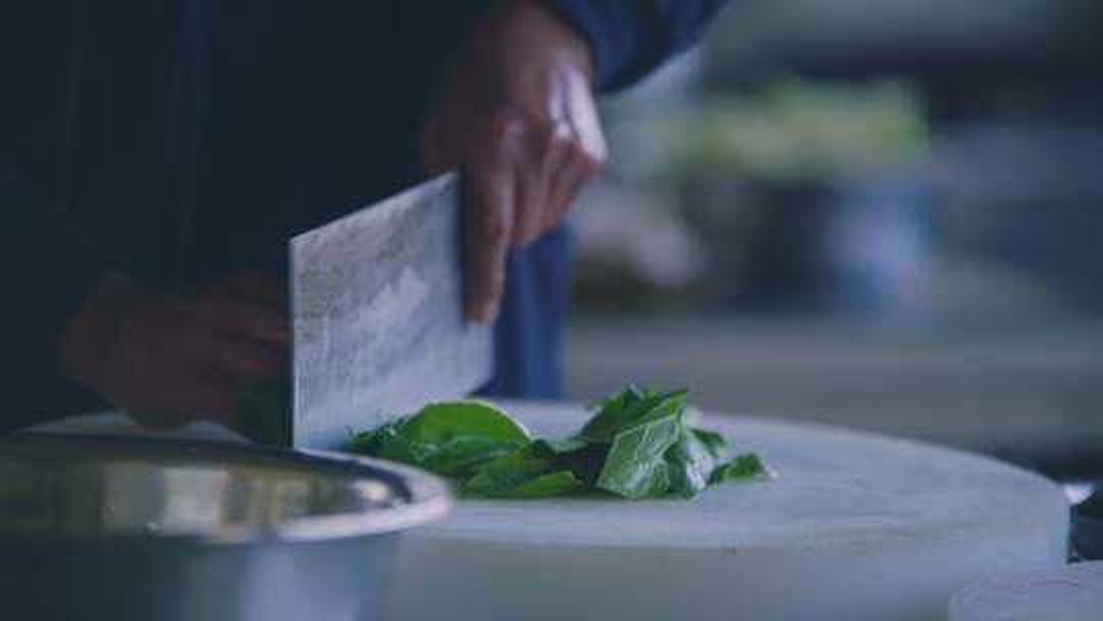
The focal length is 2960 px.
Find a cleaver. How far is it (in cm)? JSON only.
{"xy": [382, 315], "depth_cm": 137.5}
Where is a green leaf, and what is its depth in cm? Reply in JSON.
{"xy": [454, 438], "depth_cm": 133.1}
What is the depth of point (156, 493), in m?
1.08
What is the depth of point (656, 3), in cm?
177.5
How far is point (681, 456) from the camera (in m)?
1.33
